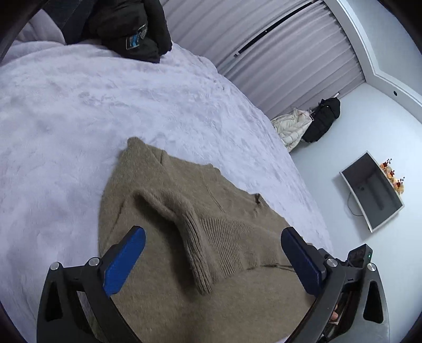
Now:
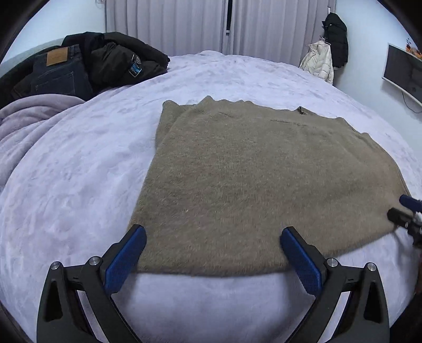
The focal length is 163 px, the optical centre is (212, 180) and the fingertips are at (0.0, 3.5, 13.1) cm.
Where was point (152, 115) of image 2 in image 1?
[111, 136]
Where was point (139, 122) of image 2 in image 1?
[93, 141]
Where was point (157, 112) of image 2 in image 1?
[119, 136]
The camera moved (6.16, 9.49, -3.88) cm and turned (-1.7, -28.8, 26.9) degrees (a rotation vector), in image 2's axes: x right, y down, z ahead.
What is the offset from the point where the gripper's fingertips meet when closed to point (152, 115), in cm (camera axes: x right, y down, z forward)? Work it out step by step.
Match in image 1: (111, 136)
Lens distortion: too large to triangulate
Depth ≈ 26.0 cm
Right of the camera ≈ -10.7 cm
Down from the camera ≈ -11.6 cm
Offset = (right, down, depth) - fingertips = (-10.7, -11.6, 26.0) - (0.0, 3.5, 13.1) = (-10.7, -15.1, 12.9) cm
Is that point where the fingertips would close? no
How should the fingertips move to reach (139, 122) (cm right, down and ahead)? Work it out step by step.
Match in image 1: (93, 141)
Lens distortion: too large to triangulate
Depth ≈ 24.1 cm
Right of the camera ≈ -12.1 cm
Down from the camera ≈ -9.7 cm
Offset = (right, down, depth) - fingertips = (-12.1, -9.7, 24.1) - (0.0, 3.5, 13.1) = (-12.1, -13.2, 11.0) cm
Is that point where the fingertips would close? no
